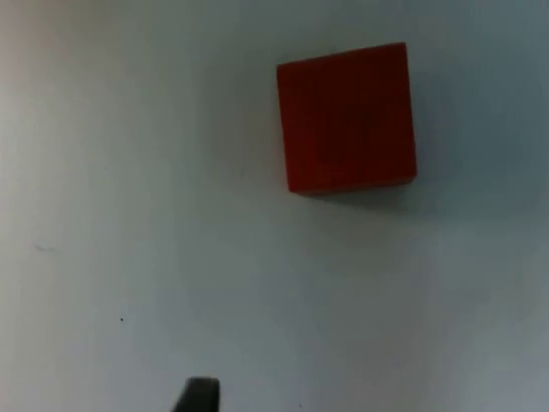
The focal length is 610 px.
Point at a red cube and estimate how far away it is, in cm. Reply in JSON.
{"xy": [346, 118], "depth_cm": 23.3}
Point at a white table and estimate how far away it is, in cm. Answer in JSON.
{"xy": [62, 201], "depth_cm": 31.7}
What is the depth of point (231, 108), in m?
0.294
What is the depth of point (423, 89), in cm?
27.4
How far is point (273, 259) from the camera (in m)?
0.293
